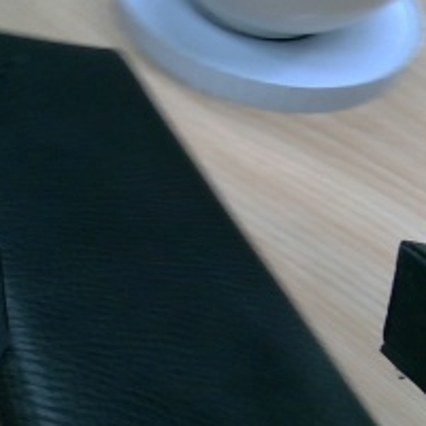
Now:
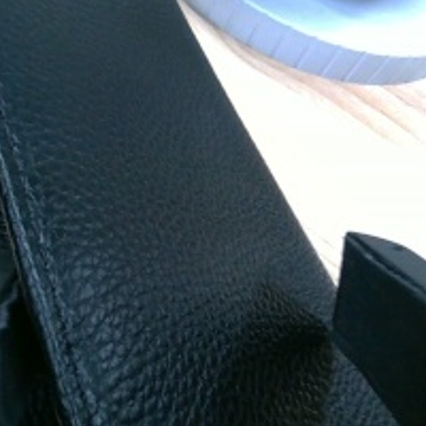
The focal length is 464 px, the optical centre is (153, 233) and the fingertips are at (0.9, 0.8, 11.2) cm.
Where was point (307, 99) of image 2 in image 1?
[262, 131]
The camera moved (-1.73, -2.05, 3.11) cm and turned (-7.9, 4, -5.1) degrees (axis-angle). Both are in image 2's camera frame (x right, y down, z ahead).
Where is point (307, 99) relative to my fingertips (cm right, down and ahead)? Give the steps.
In image 1: (262, 131)
Lens distortion: small
Corrected for the turn = (262, 131) rotated by (7.9, -4, 5.1) degrees = (244, 73)
Parallax in x = 244 - 307 = -63 px
Pixels from centre = 244 - 153 = 91 px
Depth = (focal length * move right - pixels from centre * move ahead) / parallax = (464 * (-1.73) - 91 * 3.11) / (-63) = (-802.72 - 283.01) / (-63) = -1085.73 / (-63) = 17.2 cm
Right of the camera = (x - centre x) * depth / focal length = (307 - 153) * 17.2 / 464 = 5.7 cm
Down from the camera = (y - centre y) * depth / focal length = (99 - 233) * 17.2 / 464 = -5.0 cm
Offset = (right, down, depth) - fingertips = (5.7, -5.0, 17.2) - (0.9, 0.8, 11.2) = (4.8, -5.8, 6.0) cm
Between the fingers? no
